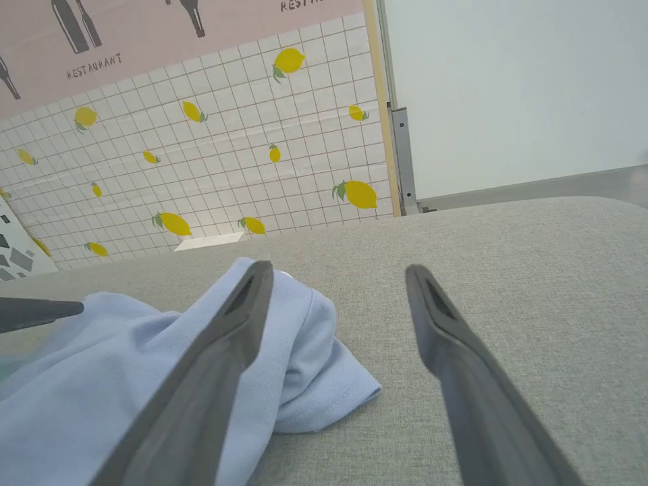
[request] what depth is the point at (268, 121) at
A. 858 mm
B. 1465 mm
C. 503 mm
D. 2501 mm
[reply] A
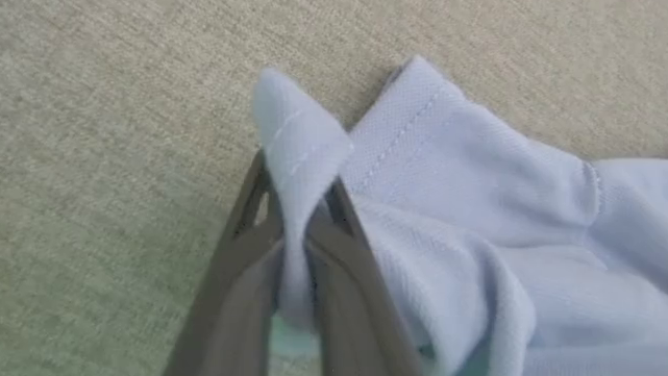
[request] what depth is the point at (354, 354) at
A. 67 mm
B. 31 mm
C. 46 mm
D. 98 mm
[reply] A
